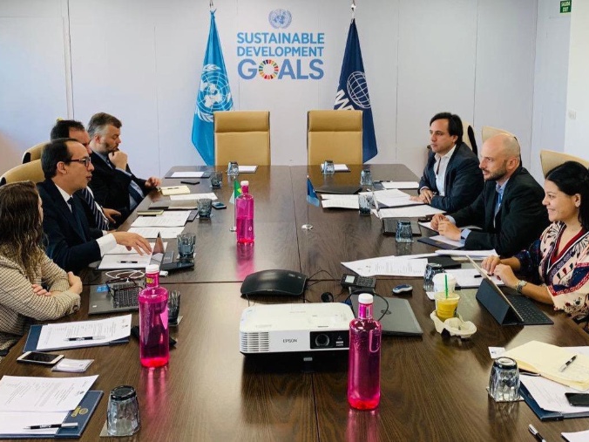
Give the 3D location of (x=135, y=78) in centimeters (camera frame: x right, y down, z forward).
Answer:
(-166, -149, 768)

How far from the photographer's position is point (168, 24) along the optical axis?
24.9 ft

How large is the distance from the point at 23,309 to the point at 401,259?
1.50 meters

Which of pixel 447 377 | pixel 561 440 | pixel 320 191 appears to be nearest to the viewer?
pixel 561 440

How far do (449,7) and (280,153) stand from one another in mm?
2328

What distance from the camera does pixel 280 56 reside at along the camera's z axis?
7.67 meters

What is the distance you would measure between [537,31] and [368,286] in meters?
6.01

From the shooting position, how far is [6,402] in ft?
5.98

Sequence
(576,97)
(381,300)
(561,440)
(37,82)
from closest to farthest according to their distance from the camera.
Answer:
(561,440) → (381,300) → (576,97) → (37,82)

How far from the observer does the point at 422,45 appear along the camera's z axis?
7.73m

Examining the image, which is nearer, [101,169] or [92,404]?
[92,404]

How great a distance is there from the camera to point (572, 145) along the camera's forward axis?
666 centimetres

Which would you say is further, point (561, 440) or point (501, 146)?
point (501, 146)

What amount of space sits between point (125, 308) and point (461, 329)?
1104 millimetres

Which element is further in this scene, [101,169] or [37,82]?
[37,82]

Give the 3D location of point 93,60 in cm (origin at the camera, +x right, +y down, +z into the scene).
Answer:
(-209, -166, 763)

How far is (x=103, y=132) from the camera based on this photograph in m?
4.81

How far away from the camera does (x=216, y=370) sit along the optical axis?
6.61 ft

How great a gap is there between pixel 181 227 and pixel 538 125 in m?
5.20

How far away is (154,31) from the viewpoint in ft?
24.9

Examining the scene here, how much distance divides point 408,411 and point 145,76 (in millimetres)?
6482

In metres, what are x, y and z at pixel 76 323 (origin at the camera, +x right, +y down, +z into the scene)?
(-0.71, 0.33, 2.38)

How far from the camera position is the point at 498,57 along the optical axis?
7.80 m
